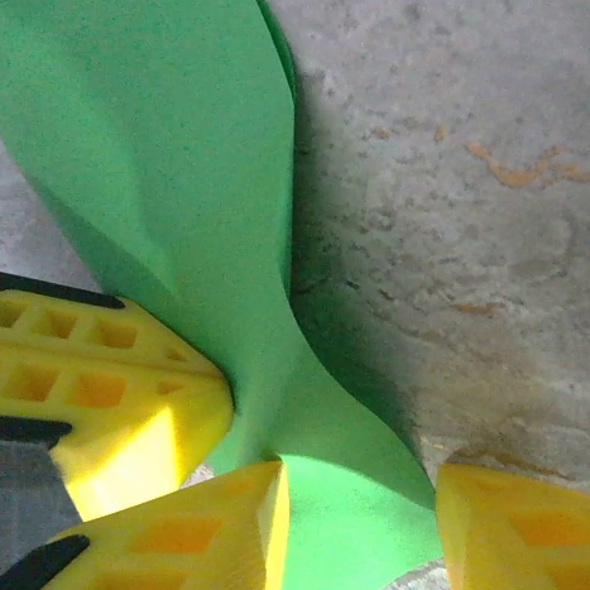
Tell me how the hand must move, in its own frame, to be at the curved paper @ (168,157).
1.6 inches left, 2.1 inches up, 1.4 inches forward
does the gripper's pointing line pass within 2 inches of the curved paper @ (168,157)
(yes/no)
No
